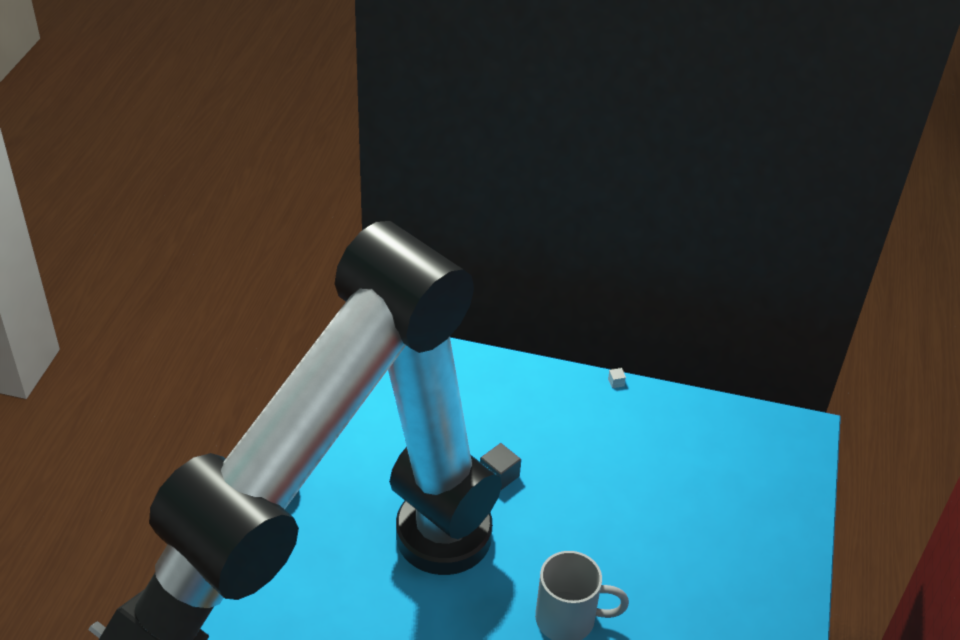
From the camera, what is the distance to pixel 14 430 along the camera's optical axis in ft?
9.465

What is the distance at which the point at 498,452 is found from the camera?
1.731m

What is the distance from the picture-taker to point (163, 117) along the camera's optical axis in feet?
12.302

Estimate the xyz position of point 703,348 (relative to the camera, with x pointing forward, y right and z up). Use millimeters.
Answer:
(2058, 358, -46)

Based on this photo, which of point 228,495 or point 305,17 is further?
point 305,17

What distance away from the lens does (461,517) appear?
61.39 inches

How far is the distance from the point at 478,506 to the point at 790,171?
65.1 centimetres

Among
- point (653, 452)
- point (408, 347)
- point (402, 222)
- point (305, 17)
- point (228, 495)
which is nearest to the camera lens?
point (228, 495)

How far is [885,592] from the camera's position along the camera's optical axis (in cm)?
266.9

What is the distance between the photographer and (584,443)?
5.905 ft

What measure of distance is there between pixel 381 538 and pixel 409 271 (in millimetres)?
543

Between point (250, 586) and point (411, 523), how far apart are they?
464 millimetres

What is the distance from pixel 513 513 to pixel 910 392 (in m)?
1.693

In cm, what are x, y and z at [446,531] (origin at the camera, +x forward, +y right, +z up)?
(156.2, -4.1, -25.7)

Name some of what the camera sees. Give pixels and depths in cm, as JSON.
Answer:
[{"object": "block", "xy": [616, 378], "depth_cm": 186.5}]

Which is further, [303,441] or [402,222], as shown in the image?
[402,222]

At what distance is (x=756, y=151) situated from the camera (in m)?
1.782

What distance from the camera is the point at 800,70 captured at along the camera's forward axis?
168.1 centimetres
